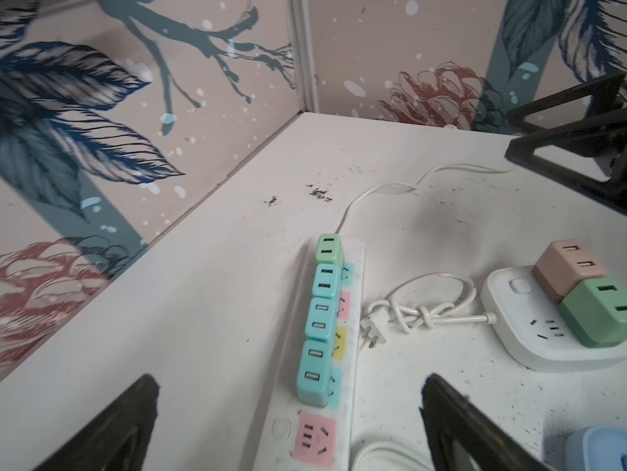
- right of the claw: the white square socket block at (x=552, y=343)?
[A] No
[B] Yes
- [B]
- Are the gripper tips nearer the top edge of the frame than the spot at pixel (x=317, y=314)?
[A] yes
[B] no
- [B]
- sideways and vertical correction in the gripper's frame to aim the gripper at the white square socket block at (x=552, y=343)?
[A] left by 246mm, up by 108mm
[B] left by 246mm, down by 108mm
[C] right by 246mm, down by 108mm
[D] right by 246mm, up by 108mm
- [C]
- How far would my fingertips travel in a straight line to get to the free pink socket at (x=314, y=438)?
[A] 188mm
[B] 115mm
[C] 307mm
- [A]
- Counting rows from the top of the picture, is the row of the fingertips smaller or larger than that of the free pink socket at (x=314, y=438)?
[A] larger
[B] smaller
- [B]
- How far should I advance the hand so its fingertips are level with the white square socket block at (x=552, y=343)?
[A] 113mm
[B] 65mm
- [A]
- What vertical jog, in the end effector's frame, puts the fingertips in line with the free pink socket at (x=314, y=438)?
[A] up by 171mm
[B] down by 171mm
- [B]
